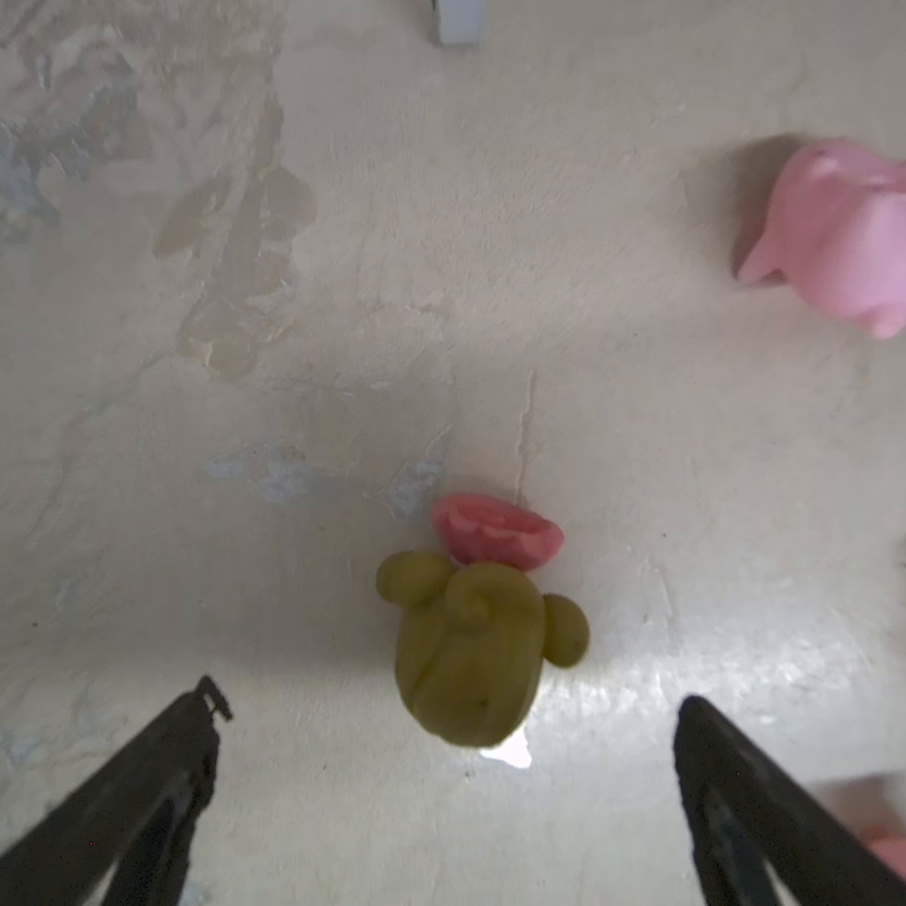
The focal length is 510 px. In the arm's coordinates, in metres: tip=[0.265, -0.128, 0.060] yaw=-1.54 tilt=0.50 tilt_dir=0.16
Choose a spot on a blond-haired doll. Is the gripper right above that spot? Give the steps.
Blond-haired doll: pixel (475, 651)
Where the gripper would land: (445, 689)
Gap right in the image ≈ 0.006 m
Gap up in the image ≈ 0.009 m
Image right, in the arm's axes = (cos(yaw), sin(yaw)) = (cos(-1.54), sin(-1.54)) = (0.031, -1.000)
Image up, in the arm's axes = (-sin(yaw), cos(yaw)) = (1.000, 0.031)
Move = gap right · image right + gap up · image up = 0.006 · (0.031, -1.000) + 0.009 · (1.000, 0.031) = (0.009, -0.006) m
Target = tip + move = (0.265, -0.128) + (0.009, -0.006) = (0.274, -0.134) m
Length of the move = √(0.009² + (-0.006)²) = 0.011 m
Lined up (within 0.02 m)? 0.011 < 0.02, so yes
